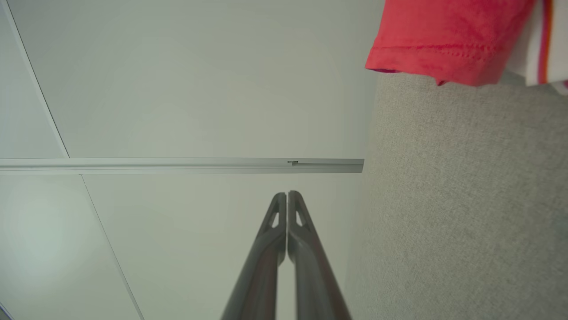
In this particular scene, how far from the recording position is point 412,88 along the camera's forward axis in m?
0.239

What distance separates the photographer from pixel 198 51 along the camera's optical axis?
604 millimetres

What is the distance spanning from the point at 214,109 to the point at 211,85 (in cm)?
6.9

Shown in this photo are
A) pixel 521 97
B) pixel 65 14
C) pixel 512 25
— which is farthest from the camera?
pixel 65 14

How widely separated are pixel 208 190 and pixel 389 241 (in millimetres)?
657

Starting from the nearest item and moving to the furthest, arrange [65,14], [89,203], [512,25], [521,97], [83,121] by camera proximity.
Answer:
[512,25] < [521,97] < [65,14] < [83,121] < [89,203]

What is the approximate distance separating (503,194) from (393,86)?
205mm

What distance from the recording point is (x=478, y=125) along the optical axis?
151 mm

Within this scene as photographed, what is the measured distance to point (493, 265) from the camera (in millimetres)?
136

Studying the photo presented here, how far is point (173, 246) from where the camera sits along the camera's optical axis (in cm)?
89.7

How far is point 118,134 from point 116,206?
0.296 meters

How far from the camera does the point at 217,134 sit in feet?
2.294

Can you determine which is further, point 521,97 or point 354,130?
point 354,130

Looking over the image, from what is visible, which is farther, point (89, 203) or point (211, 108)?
point (89, 203)

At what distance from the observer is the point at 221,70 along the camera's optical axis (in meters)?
0.624

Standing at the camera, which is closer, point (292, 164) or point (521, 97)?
point (521, 97)

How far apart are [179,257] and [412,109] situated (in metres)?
0.987

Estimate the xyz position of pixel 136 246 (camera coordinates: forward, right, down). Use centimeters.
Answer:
(90.3, -60.5, 28.9)

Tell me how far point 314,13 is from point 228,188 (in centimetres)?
59.0

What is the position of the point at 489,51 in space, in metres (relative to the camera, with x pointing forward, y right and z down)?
(0.095, 0.096, -0.058)

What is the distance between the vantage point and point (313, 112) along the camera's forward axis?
668mm

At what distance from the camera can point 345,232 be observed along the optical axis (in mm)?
861

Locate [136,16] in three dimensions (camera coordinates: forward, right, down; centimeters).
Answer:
(56.8, -39.1, -43.1)
